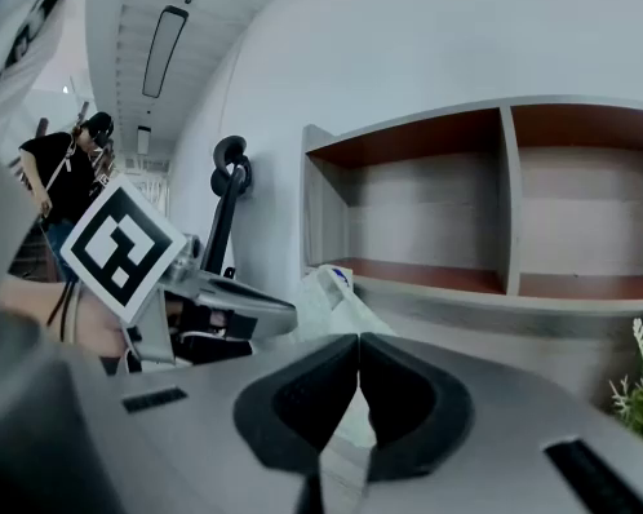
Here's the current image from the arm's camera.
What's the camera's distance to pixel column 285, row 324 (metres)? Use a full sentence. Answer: The depth of pixel column 285, row 324 is 0.174 m.
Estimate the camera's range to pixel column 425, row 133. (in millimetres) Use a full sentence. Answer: Pixel column 425, row 133 is at a depth of 208 mm.
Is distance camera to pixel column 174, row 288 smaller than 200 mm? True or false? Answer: True
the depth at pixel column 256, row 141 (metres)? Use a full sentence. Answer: Pixel column 256, row 141 lies at roughly 0.705 m from the camera.
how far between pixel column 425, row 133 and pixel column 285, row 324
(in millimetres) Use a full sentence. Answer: The real-world distance between pixel column 425, row 133 and pixel column 285, row 324 is approximately 286 mm.
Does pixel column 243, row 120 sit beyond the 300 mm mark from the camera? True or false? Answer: True
